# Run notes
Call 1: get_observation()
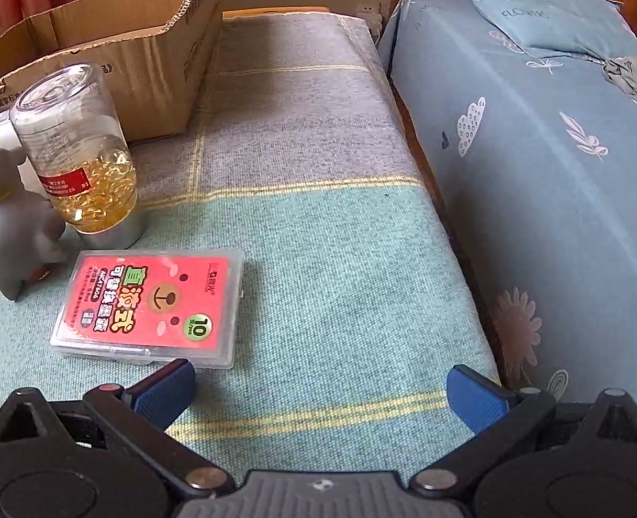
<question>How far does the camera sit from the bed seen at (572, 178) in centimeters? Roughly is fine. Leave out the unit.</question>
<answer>43</answer>
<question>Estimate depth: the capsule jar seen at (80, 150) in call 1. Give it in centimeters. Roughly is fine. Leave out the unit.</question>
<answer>14</answer>
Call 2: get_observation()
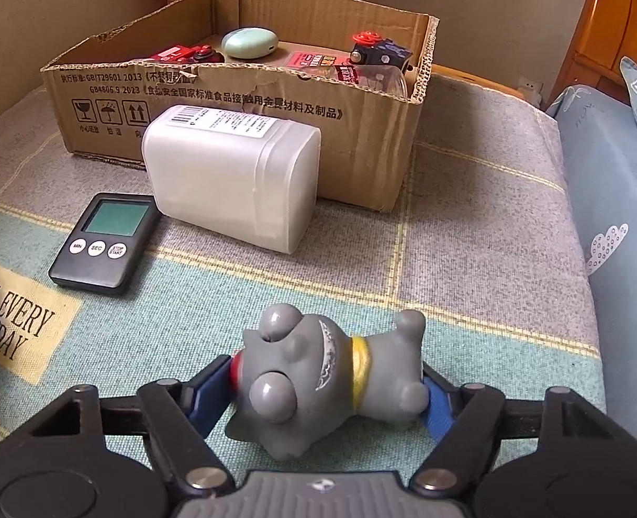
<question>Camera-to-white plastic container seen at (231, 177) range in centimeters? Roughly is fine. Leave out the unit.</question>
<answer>17</answer>
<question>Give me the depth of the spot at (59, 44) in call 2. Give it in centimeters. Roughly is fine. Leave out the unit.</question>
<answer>36</answer>
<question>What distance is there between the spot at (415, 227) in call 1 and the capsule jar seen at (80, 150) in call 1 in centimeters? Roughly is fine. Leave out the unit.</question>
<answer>17</answer>
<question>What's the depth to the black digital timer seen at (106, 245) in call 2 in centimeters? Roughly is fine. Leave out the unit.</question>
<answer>19</answer>
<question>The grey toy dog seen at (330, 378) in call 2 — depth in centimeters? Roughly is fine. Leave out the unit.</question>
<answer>11</answer>
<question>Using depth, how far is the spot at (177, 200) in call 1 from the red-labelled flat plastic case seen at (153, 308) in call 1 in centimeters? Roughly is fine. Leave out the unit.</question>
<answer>7</answer>
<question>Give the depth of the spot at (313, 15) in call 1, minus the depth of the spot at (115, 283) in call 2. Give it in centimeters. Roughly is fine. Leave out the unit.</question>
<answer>22</answer>
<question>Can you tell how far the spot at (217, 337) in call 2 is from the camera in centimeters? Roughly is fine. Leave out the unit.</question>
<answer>17</answer>
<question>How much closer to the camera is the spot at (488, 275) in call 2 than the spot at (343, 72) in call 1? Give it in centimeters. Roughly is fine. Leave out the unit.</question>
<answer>10</answer>
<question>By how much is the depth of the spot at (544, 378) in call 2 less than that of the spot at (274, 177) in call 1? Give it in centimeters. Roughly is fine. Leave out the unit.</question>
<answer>5</answer>
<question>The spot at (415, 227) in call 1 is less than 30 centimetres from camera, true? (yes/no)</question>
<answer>Yes.</answer>
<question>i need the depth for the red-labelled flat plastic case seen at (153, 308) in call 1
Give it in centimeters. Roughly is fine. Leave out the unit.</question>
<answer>16</answer>
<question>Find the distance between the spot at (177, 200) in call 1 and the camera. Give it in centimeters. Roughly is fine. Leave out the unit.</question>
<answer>21</answer>
